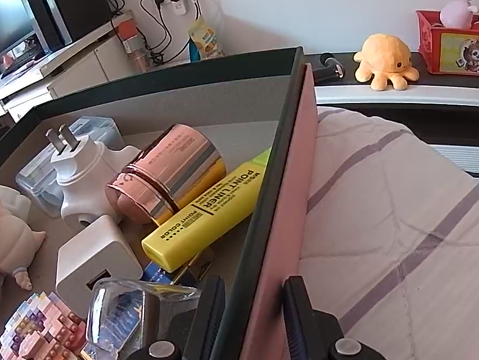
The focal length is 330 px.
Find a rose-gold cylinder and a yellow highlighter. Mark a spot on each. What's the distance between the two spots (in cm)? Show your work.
Rose-gold cylinder: at (181, 163), depth ≈ 16.1 cm
Yellow highlighter: at (226, 204), depth ≈ 15.1 cm
Gap in the image plane ≈ 3.1 cm
Depth gap = 16.1 - 15.1 = 1.0 cm
Distance = sqrt(gap in the image plane^2 + depth gap^2) = sqrt(3.1^2 + 1.0^2) = 3.3 cm
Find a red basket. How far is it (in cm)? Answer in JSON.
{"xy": [452, 51], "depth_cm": 78.2}
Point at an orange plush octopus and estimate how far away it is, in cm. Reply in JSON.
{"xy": [384, 59], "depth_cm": 80.2}
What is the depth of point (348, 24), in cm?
101.0
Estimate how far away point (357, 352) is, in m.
0.071
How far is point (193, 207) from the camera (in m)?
0.152
